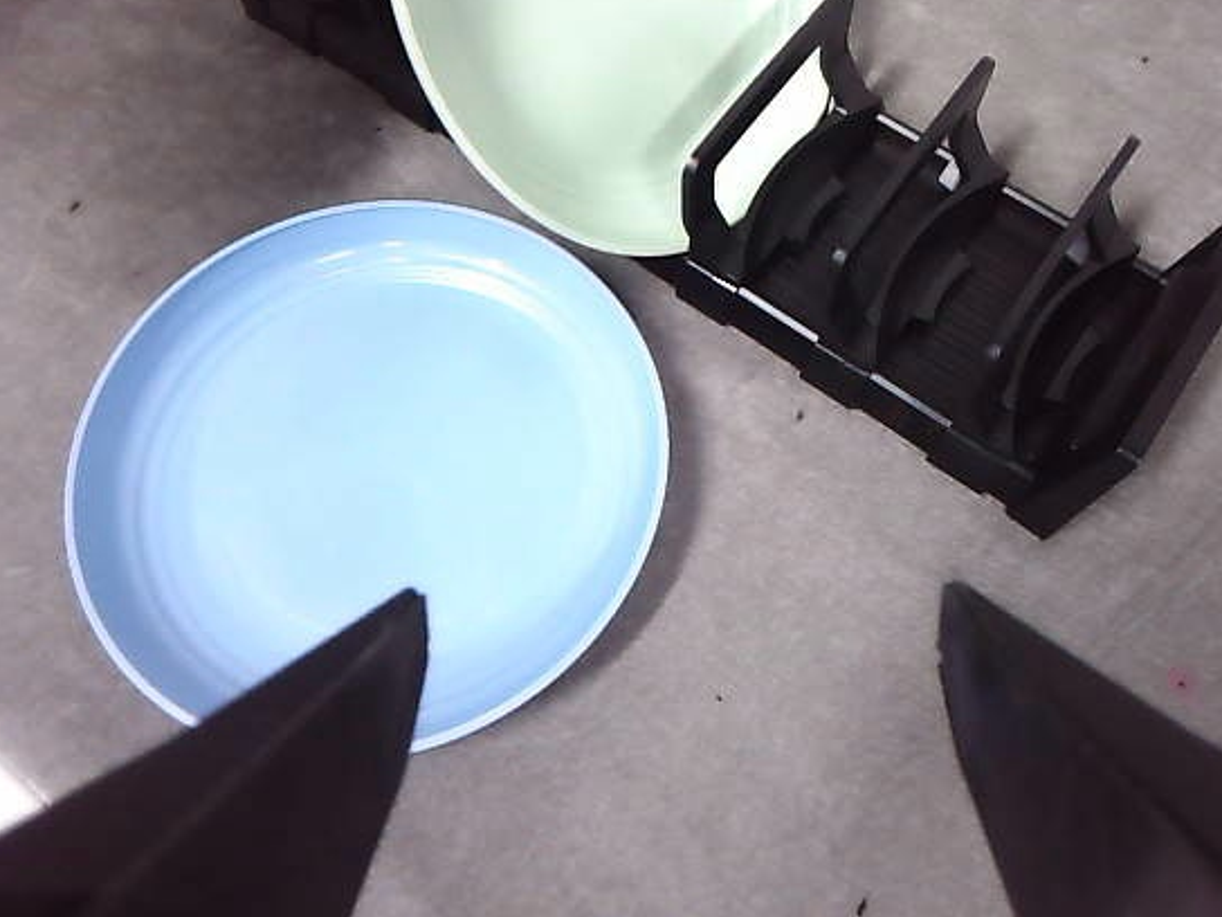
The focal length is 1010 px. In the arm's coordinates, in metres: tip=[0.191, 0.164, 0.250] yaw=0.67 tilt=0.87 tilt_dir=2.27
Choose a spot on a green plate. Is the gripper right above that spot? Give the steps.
Green plate: pixel (596, 21)
Where the gripper would land: (697, 809)
Gap right in the picture ≈ -0.037 m
Gap up in the picture ≈ 0.255 m
Picture right, in the arm's axes = (cos(yaw), sin(yaw)) = (cos(0.67), sin(0.67)) = (0.784, 0.621)
Picture up, in the arm's axes = (-sin(yaw), cos(yaw)) = (-0.621, 0.784)
Move = gap right × picture right + gap up × picture up = -0.037 × (0.784, 0.621) + 0.255 × (-0.621, 0.784) = (-0.187, 0.177) m
Target = tip + move = (0.191, 0.164) + (-0.187, 0.177) = (0.004, 0.341) m
Distance to move = √((-0.187)² + 0.177²) = 0.257 m
Lined up (within 0.02 m)? 0.257 ≥ 0.02, so no
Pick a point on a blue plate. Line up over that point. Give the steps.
Blue plate: pixel (360, 446)
Where the gripper would land: (697, 809)
Gap right in the picture ≈ -0.121 m
Gap up in the picture ≈ 0.116 m
Picture right, in the arm's axes = (cos(yaw), sin(yaw)) = (cos(0.67), sin(0.67)) = (0.784, 0.621)
Picture up, in the arm's axes = (-sin(yaw), cos(yaw)) = (-0.621, 0.784)
Move = gap right × picture right + gap up × picture up = -0.121 × (0.784, 0.621) + 0.116 × (-0.621, 0.784) = (-0.167, 0.016) m
Target = tip + move = (0.191, 0.164) + (-0.167, 0.016) = (0.024, 0.180) m
Distance to move = √((-0.167)² + 0.016²) = 0.168 m
Lined up before the move (within 0.02 m)? 0.168 ≥ 0.02, so no
